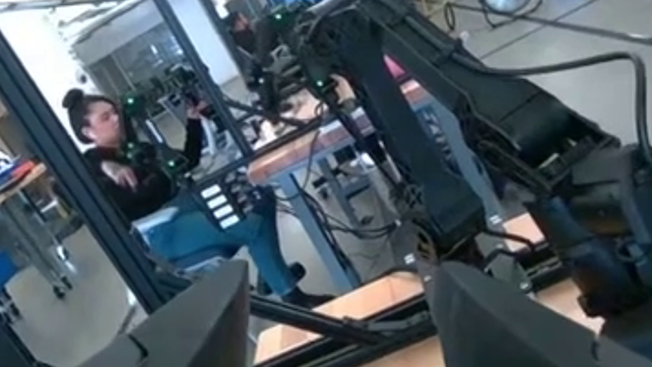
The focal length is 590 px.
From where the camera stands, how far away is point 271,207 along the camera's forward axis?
2.323m

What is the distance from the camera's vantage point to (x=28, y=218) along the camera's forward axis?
4877mm

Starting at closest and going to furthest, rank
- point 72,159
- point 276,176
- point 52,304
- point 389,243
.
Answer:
1. point 72,159
2. point 276,176
3. point 389,243
4. point 52,304

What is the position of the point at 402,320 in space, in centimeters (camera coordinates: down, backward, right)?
(18.3, -79.8, 10.1)

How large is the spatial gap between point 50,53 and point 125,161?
271.0 cm

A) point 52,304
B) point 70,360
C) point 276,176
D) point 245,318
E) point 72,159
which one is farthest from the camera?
point 52,304

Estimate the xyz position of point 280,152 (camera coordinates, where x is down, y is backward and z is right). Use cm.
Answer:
(-10.6, -203.3, -16.0)

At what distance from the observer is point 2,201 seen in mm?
4617

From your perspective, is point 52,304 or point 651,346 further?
point 52,304

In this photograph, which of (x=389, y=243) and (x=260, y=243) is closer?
(x=260, y=243)

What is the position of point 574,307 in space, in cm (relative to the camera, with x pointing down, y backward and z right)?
(13.9, -67.6, 27.6)

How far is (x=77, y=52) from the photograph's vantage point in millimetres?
4647

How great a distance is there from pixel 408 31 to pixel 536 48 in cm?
423.5

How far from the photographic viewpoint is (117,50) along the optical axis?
4.751 m

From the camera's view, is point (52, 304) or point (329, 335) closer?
point (329, 335)

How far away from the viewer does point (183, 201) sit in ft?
7.659

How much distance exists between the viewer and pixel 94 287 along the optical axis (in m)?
4.713

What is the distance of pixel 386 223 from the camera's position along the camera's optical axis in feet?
9.520

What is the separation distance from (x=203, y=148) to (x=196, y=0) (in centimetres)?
164.6

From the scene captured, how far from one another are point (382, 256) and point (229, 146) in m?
0.839

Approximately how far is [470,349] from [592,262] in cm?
45.8

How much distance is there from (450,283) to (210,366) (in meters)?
0.045

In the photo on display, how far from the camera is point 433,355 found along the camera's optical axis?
72.1 cm
